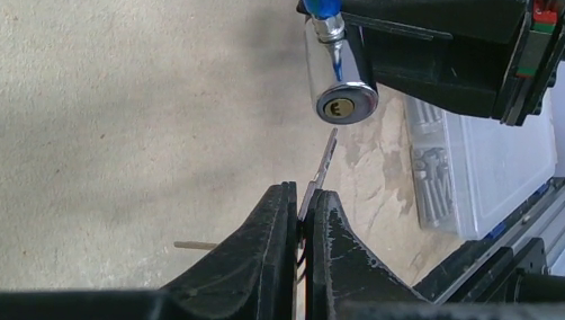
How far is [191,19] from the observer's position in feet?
0.70

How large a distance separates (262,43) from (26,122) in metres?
0.12

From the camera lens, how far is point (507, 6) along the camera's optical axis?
0.15 metres

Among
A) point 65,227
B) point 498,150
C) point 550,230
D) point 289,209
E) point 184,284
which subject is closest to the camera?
point 184,284

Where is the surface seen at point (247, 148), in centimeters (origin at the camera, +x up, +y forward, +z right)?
(0.6, 23.5, -1.6)

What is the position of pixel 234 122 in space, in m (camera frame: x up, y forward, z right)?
(0.018, 0.230, -0.022)

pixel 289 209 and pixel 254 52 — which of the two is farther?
pixel 254 52

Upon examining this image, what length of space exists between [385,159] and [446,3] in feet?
0.54

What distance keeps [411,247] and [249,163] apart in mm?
162

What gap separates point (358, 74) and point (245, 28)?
8.4cm

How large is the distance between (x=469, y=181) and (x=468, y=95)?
0.14m

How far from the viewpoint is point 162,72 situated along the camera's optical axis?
20.3cm

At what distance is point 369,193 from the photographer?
306 millimetres

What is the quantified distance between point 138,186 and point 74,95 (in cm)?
4.2

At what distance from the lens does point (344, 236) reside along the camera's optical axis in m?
0.10

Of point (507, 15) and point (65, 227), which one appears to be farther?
point (65, 227)

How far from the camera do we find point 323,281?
0.08 meters

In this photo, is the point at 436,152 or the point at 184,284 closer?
the point at 184,284

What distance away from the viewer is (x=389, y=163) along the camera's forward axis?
0.32 metres

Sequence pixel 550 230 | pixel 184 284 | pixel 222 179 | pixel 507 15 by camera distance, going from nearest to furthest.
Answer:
pixel 184 284, pixel 507 15, pixel 222 179, pixel 550 230

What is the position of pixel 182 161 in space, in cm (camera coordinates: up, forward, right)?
(0.0, 21.0, -4.1)

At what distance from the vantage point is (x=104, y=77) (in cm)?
18.6

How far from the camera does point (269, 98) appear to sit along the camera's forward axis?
246 mm
